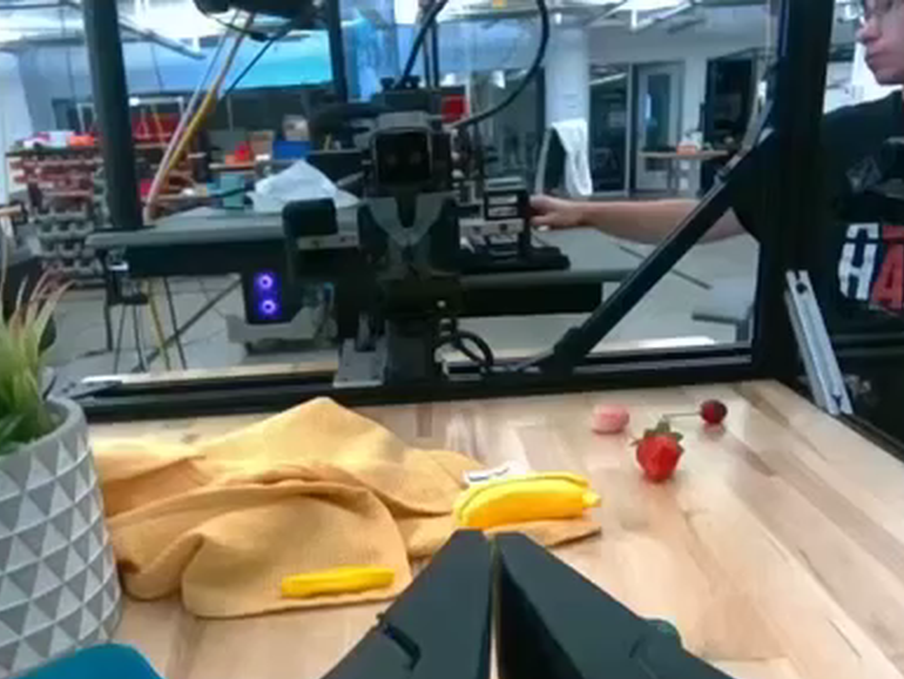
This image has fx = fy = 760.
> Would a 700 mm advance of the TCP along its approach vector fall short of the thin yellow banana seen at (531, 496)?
No
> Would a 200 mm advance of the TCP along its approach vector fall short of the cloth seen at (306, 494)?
Yes
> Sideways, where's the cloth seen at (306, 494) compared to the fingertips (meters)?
left by 0.081
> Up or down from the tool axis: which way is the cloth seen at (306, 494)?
down
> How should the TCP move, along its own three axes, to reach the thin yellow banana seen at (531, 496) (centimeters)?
right by 5.8, then down by 14.4, then forward by 33.3
